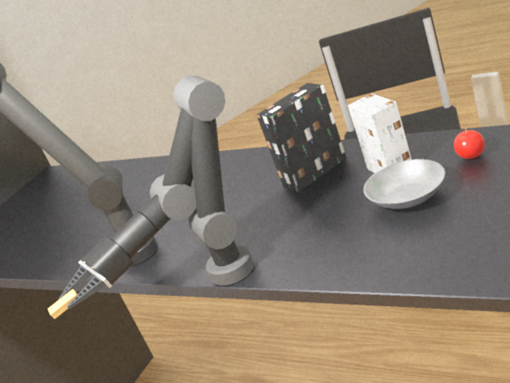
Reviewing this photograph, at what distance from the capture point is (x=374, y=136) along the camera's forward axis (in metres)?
1.493

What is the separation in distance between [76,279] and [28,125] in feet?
1.115

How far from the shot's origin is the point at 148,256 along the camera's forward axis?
5.219ft

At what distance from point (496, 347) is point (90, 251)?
1.443 m

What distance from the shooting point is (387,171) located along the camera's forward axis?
1503 millimetres

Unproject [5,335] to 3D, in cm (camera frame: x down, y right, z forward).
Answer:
(44.8, -77.7, 220.9)

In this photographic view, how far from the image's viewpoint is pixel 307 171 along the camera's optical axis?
1.629 meters

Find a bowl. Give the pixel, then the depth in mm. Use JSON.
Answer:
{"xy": [405, 183], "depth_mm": 1488}

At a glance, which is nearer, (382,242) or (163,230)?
(382,242)

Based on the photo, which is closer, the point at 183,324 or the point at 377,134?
the point at 377,134

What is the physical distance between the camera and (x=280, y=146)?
1.577 meters

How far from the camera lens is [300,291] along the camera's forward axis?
1.302m

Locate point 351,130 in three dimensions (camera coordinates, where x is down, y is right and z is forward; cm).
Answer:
(-24.3, 38.5, 282.4)

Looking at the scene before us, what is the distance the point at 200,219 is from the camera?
1.355m

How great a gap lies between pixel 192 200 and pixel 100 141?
3003 mm

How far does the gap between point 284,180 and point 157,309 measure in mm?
1581

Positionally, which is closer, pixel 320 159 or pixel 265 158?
pixel 320 159

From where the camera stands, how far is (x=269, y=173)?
176.0cm
